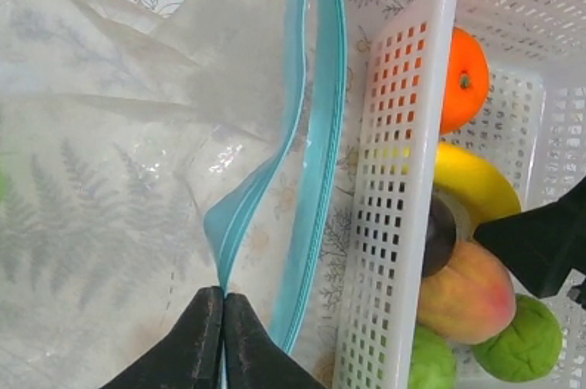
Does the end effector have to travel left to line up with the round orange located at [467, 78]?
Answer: no
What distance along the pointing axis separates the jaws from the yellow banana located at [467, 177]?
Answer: 8.3 inches more.
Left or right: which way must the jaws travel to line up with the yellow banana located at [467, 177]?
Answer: Hmm, right.
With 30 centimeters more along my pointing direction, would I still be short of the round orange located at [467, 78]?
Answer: no
